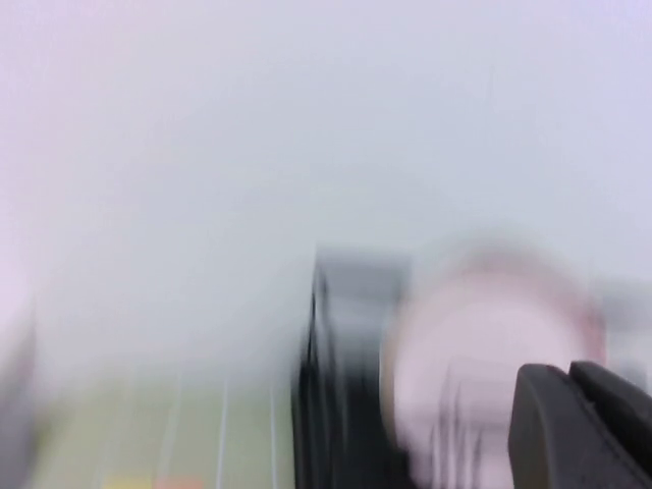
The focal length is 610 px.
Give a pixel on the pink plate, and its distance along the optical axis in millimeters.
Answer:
(469, 347), 557 millimeters

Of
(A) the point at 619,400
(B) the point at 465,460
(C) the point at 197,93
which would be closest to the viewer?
(A) the point at 619,400

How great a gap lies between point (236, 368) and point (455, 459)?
0.910 ft

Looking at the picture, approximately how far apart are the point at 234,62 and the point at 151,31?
0.264ft

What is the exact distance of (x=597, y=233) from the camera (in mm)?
691

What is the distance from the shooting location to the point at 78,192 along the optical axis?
635 mm

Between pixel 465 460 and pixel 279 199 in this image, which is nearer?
pixel 465 460

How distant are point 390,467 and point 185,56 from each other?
42.1 cm

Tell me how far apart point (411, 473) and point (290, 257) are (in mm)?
262

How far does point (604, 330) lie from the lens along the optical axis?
72.8 centimetres

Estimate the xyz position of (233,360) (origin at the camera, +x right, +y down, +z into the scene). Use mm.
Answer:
(-102, 123, 707)

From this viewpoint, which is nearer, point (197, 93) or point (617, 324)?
point (197, 93)

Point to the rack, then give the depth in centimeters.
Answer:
[341, 409], 60.2 centimeters

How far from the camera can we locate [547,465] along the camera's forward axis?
86mm

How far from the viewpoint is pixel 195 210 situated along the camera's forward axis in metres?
0.650

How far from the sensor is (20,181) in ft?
2.057

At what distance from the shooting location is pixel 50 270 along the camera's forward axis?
0.660 meters

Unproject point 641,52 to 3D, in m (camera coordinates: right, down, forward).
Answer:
(0.315, -0.199, 0.613)

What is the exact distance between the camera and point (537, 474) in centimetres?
9.7
